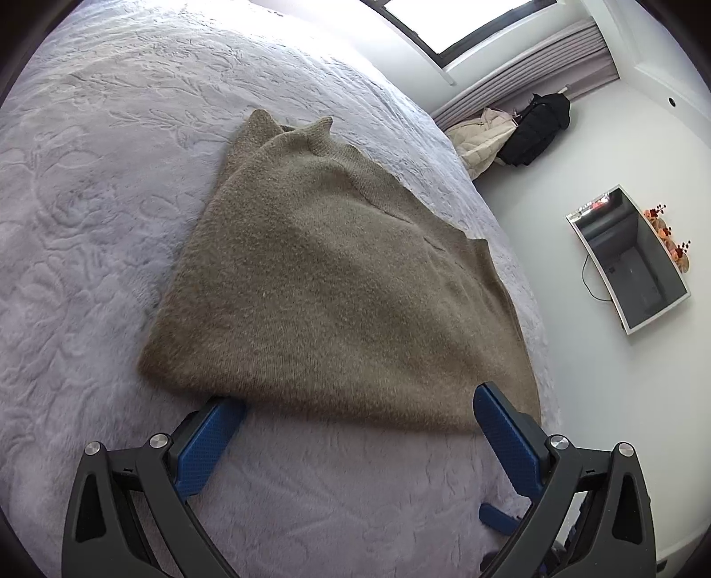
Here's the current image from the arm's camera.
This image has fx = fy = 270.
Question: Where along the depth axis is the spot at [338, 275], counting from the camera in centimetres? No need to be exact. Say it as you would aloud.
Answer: Sixteen centimetres

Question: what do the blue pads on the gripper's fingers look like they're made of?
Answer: they look like they're made of a rubbery or soft plastic material.

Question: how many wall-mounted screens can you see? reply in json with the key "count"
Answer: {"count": 1}

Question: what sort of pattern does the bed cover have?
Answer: it has a raised, quilted-looking pattern of swirls and leafy or floral shapes.

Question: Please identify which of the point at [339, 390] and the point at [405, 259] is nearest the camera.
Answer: The point at [339, 390]

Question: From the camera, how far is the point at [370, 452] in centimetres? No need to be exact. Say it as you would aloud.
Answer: Thirteen centimetres

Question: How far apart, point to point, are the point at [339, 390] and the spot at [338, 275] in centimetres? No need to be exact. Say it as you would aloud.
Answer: Seven centimetres

